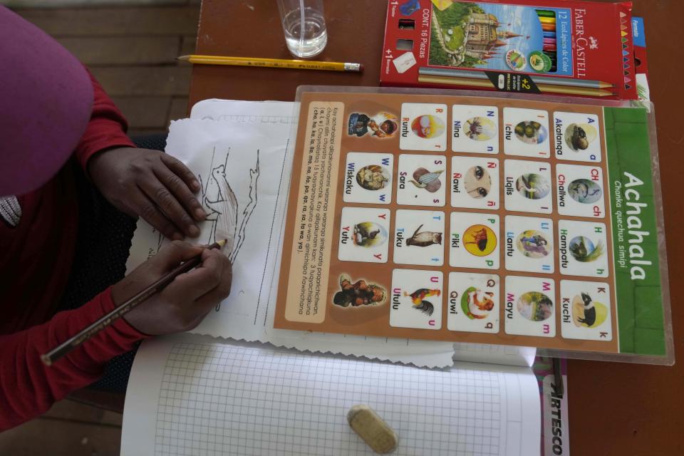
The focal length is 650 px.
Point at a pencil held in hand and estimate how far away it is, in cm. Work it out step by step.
Location: (154, 289)
Edge pixels: (40, 356), (227, 261)
Size in pixels = √((227 - 40)² + (356 - 261)²) = 210 px
Real size ≈ 15.5 cm
Depth = focal length · real size / size in pixels = 650 · 15.5 / 210 = 48.0 cm
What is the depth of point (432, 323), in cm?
49.1
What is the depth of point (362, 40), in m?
0.580
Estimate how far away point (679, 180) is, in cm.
53.0
